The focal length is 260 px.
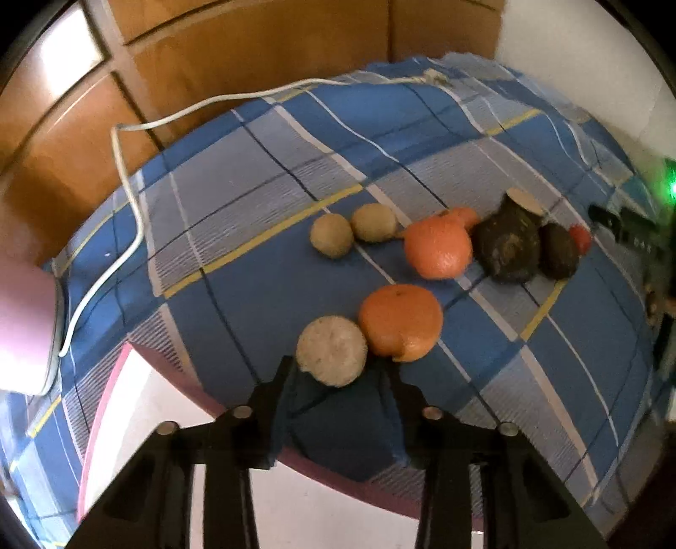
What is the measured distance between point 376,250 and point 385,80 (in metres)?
0.268

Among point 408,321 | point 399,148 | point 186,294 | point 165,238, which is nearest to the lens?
point 408,321

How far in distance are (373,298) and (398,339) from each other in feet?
0.077

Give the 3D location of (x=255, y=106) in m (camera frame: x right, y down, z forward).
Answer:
(-0.088, -0.204, 0.220)

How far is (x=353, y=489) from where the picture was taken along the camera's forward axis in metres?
0.088

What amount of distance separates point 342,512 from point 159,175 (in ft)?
1.039

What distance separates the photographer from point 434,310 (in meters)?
0.110

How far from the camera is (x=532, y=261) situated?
4.84 inches

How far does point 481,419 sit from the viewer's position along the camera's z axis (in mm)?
112

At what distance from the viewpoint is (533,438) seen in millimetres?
100

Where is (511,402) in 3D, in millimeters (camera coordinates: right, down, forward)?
(99, 62, 113)

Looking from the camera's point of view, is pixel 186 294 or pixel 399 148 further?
pixel 399 148

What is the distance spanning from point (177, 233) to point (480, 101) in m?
0.333

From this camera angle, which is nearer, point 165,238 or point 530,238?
point 530,238

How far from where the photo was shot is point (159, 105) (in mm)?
188

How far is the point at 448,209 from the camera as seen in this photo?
0.167m

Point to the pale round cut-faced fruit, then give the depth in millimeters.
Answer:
(331,351), 108 millimeters

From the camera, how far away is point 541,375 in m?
0.115
